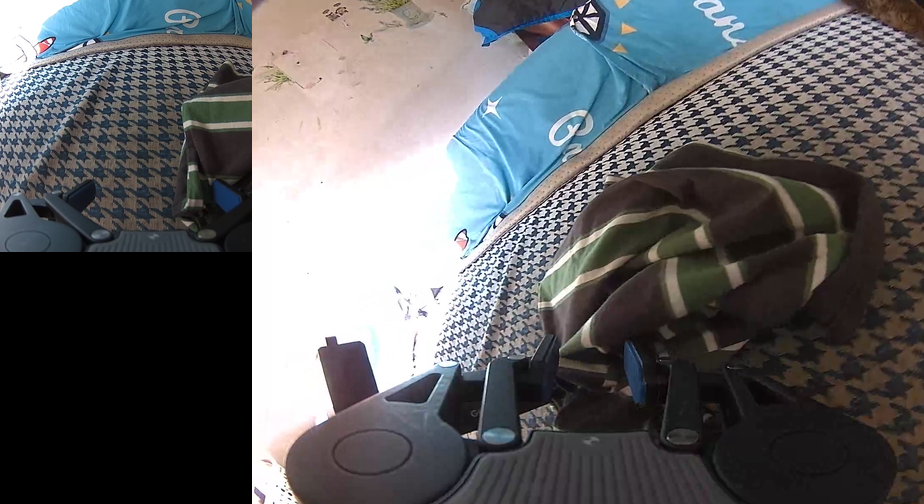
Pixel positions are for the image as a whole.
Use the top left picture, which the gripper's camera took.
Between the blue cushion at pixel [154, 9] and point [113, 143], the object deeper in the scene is the blue cushion at pixel [154, 9].
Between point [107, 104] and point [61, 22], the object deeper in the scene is point [61, 22].
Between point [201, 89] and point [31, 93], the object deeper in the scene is point [31, 93].
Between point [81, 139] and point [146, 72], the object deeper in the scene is point [146, 72].
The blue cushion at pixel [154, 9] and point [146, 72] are 0.168 m apart.
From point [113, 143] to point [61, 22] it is 0.326 m.
